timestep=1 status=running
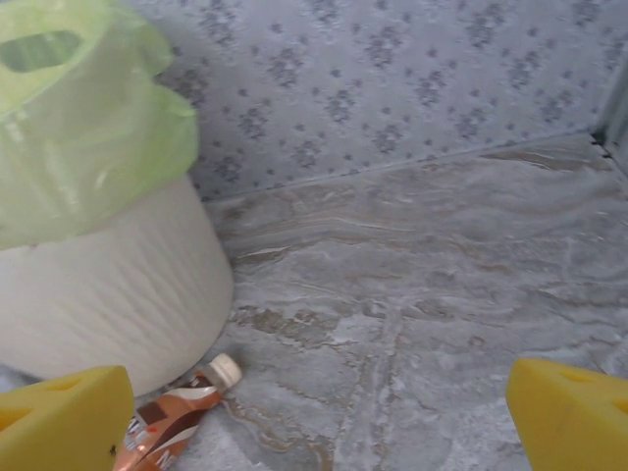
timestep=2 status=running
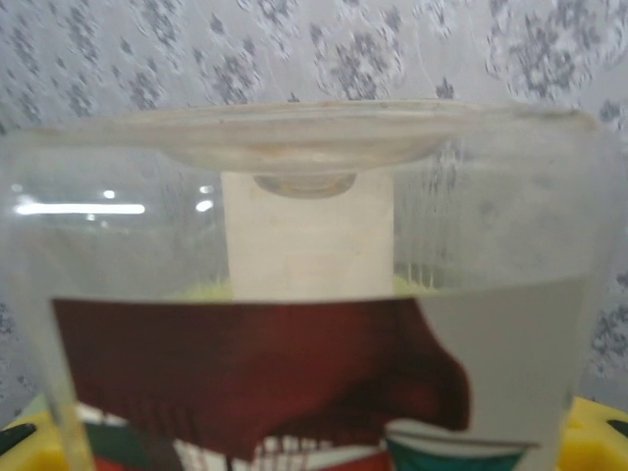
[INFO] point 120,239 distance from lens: 11.7 centimetres
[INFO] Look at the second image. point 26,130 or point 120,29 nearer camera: point 120,29
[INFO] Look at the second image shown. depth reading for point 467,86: 23.8 centimetres
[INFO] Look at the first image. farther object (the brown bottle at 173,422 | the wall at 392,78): the wall
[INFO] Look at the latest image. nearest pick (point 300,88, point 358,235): point 358,235
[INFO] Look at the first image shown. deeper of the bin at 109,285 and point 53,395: the bin at 109,285
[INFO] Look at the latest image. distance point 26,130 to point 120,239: 54.4 centimetres
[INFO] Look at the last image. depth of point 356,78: 26.9 centimetres
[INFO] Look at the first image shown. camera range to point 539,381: 8.1 centimetres
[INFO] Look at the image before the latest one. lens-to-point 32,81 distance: 36.8 centimetres
